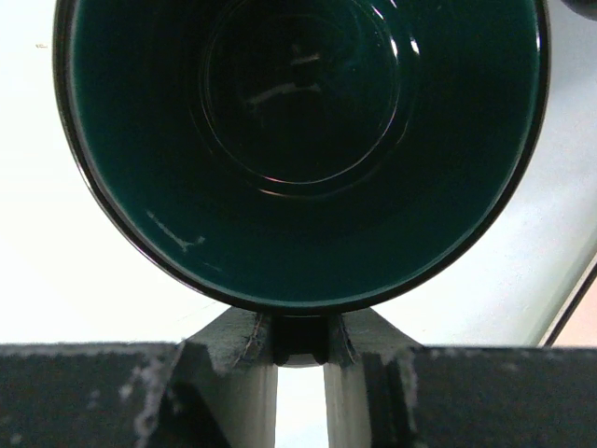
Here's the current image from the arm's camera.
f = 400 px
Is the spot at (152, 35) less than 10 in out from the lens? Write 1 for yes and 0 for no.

1

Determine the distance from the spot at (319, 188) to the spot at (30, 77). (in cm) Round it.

Best guess: 12 cm.

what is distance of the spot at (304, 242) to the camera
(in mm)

Looks like 123 mm.

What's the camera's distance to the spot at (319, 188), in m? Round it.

Roughly 0.15 m.

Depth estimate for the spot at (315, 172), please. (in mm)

Depth: 156 mm.

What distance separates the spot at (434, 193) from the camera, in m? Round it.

Roughly 0.12 m.

